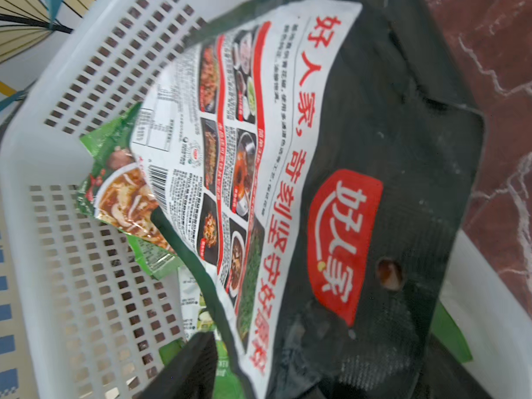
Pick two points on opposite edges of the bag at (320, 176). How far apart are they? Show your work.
Actual size: about 17.1 cm
Opposite edges: (238, 7), (418, 376)
Apparent size = sqrt((418 - 238)^2 + (376 - 7)^2) = 411 px
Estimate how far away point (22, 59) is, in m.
0.464
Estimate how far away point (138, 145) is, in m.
0.233
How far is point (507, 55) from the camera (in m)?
0.211
